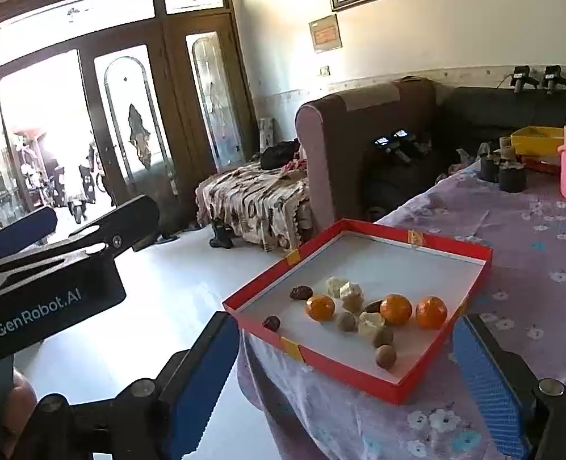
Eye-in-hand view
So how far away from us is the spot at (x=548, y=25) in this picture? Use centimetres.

122.1 centimetres.

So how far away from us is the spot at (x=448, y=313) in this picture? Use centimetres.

35.8 centimetres.

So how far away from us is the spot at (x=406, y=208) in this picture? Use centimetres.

64.3 centimetres.

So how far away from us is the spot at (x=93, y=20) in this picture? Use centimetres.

244.4 centimetres.

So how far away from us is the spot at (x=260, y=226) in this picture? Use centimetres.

229.0 centimetres.

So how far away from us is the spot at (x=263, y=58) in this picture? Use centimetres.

325.4 centimetres.

